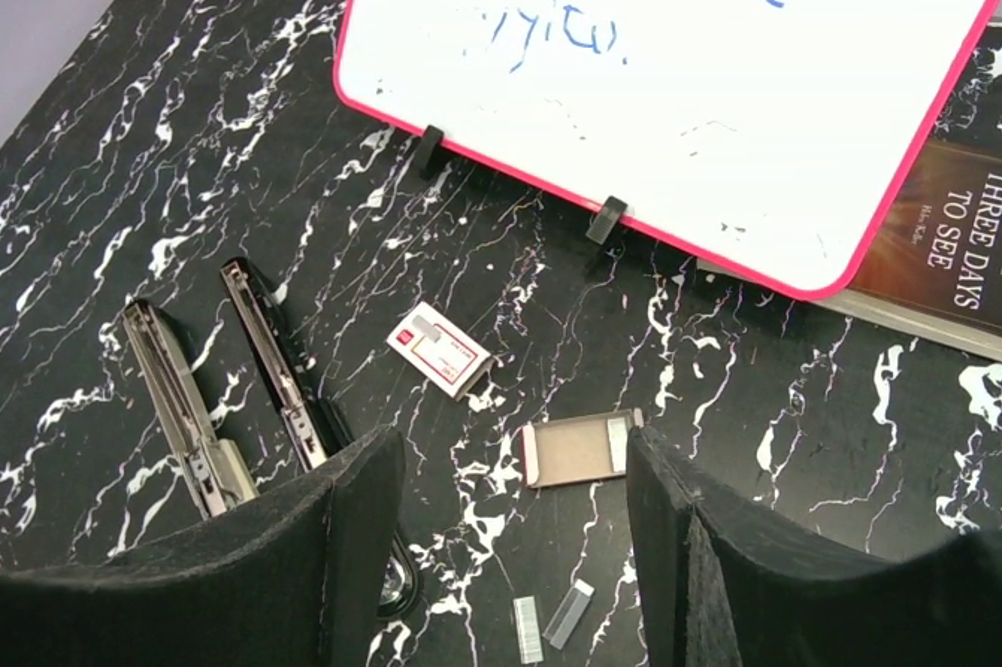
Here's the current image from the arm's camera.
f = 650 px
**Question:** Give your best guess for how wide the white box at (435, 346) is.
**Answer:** Maybe 3.8 centimeters.

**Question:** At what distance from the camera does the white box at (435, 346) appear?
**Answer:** The white box at (435, 346) sits about 44.1 centimeters away.

